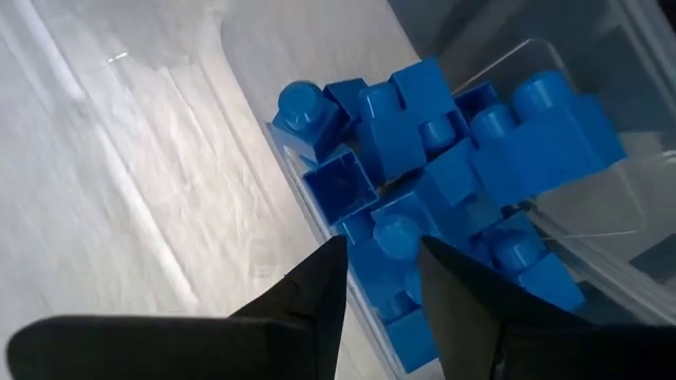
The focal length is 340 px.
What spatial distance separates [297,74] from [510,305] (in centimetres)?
26.0

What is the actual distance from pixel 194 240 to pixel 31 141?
0.143 m

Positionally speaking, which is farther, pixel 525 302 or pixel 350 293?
pixel 350 293

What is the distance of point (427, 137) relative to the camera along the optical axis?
218 millimetres

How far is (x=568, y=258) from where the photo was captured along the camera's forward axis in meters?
0.235

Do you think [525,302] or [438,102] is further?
[438,102]

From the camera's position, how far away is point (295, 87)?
19.2cm

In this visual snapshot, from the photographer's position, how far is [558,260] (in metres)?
0.220

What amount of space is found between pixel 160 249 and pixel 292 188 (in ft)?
0.361

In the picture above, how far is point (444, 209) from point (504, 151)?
0.047 m

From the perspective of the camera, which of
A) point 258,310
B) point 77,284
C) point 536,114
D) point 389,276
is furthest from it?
point 77,284

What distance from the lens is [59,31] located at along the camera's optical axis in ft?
0.868

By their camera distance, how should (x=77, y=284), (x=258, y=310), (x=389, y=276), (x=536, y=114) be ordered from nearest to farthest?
(x=258, y=310), (x=536, y=114), (x=389, y=276), (x=77, y=284)

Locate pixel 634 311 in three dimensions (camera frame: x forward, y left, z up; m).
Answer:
(0.213, -0.184, -0.075)

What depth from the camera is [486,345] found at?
6.3 centimetres

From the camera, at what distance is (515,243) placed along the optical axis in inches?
8.80

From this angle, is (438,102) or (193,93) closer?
(438,102)

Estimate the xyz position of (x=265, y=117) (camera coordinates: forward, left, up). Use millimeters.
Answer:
(277, 61, 61)

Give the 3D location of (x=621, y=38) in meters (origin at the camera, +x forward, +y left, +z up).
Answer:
(0.157, -0.130, 0.072)

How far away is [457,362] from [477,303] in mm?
20

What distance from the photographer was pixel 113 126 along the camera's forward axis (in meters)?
0.263

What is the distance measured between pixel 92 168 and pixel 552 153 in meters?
0.310

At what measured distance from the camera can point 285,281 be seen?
2.88 inches
